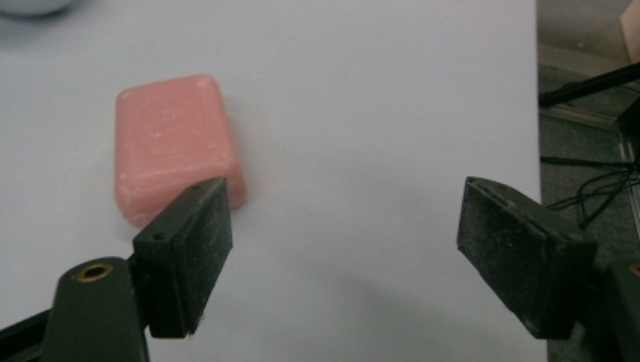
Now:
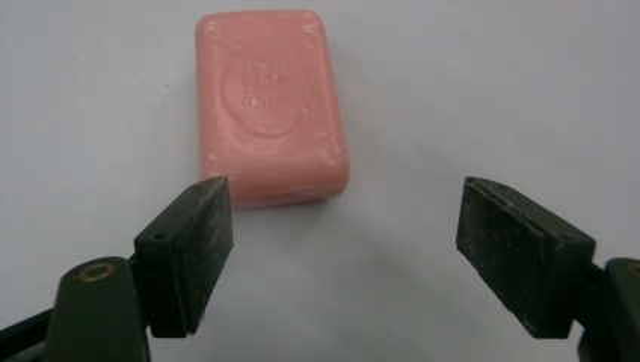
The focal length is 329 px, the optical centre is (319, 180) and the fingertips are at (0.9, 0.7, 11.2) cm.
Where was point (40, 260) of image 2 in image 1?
out of view
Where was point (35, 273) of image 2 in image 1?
out of view
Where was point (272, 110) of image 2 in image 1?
[172, 138]
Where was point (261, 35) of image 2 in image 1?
[165, 93]
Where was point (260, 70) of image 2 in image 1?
[163, 114]
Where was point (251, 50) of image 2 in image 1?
[156, 103]
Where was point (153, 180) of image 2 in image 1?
[84, 222]
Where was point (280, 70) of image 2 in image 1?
[178, 112]
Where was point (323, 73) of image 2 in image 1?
[214, 108]
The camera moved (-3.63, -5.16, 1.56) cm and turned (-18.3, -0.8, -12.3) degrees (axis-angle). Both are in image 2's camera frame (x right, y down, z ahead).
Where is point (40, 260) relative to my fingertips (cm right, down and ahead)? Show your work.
Match in image 1: out of view, so can't triangulate
Depth ≈ 11.9 cm
Right of the camera = (x − centre x) × depth / focal length = (40 − 319) × 11.9 / 329 = -10.1 cm
Down from the camera = (y − centre y) × depth / focal length = (260 − 180) × 11.9 / 329 = 2.9 cm
From the fingertips = (right, down, depth) − fingertips = (-10.1, 2.9, 11.9) − (0.9, 0.7, 11.2) = (-11.0, 2.2, 0.7) cm
Between the fingers? no
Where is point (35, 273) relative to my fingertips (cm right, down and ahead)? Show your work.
Match in image 1: out of view, so can't triangulate
Depth ≈ 11.8 cm
Right of the camera = (x − centre x) × depth / focal length = (35 − 319) × 11.8 / 329 = -10.2 cm
Down from the camera = (y − centre y) × depth / focal length = (273 − 180) × 11.8 / 329 = 3.3 cm
From the fingertips = (right, down, depth) − fingertips = (-10.2, 3.3, 11.8) − (0.9, 0.7, 11.2) = (-11.1, 2.6, 0.6) cm
Between the fingers? no
